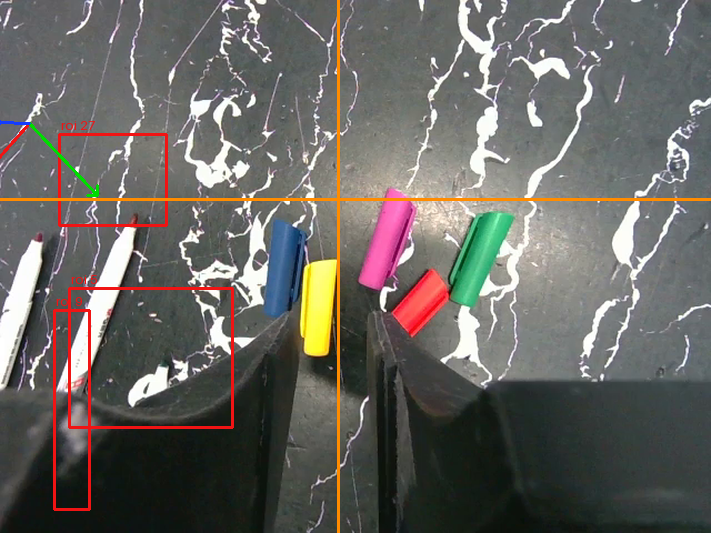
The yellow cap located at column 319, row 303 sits 19 centimeters from the camera.
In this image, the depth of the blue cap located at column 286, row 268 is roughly 19 centimeters.
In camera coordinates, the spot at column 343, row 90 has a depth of 19 centimeters.
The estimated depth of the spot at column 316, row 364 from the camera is 20 centimeters.
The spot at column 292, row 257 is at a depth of 19 centimeters.
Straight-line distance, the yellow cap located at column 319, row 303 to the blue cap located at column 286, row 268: 2 centimeters.
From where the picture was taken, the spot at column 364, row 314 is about 19 centimeters away.
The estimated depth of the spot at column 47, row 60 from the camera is 20 centimeters.
